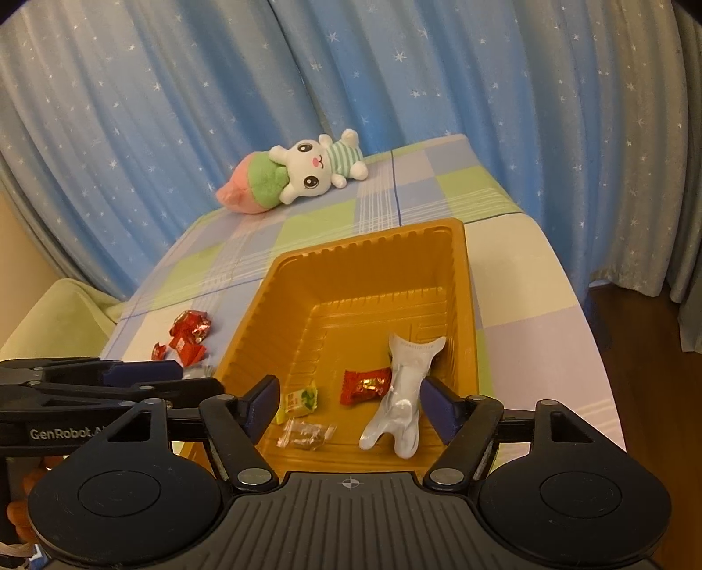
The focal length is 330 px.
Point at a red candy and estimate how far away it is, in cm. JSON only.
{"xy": [362, 386], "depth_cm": 26.2}
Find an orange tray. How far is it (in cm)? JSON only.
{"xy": [327, 305], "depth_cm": 38.4}
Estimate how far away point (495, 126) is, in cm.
72.8
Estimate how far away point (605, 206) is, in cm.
81.3
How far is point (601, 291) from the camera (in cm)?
103.1
